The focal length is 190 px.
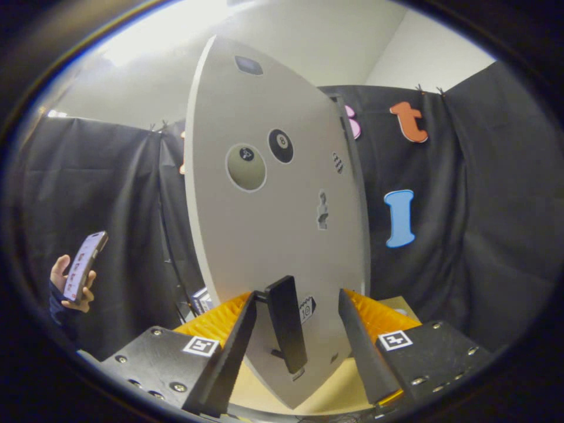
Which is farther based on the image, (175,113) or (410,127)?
(175,113)

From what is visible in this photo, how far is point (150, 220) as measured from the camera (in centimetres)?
89.0

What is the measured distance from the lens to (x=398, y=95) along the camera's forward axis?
0.75 meters

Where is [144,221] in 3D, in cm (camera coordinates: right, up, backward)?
(-75.1, -5.3, -85.2)

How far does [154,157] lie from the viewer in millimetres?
956

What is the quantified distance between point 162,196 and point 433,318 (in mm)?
1958

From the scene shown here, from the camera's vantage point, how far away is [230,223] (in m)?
0.14

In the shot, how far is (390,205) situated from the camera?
2.728 feet

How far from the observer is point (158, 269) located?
86.2 centimetres

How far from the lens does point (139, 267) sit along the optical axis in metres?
0.76

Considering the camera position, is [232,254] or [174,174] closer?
[232,254]

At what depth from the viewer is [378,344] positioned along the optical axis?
58 mm

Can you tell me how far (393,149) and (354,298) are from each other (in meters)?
0.95

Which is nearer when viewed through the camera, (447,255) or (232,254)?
(232,254)

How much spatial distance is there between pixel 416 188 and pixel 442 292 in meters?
0.79

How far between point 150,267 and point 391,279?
4.281 feet

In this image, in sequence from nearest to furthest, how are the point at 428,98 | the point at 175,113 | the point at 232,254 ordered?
the point at 232,254 → the point at 428,98 → the point at 175,113

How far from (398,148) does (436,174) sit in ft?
0.89

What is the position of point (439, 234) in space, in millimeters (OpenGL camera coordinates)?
(826, -128, -765)

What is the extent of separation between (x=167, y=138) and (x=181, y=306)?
1.18 meters

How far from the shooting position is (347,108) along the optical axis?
0.83 metres

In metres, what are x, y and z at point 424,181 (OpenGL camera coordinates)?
(0.716, 0.184, -0.775)

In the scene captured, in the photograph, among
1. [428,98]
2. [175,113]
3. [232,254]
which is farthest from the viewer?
[175,113]
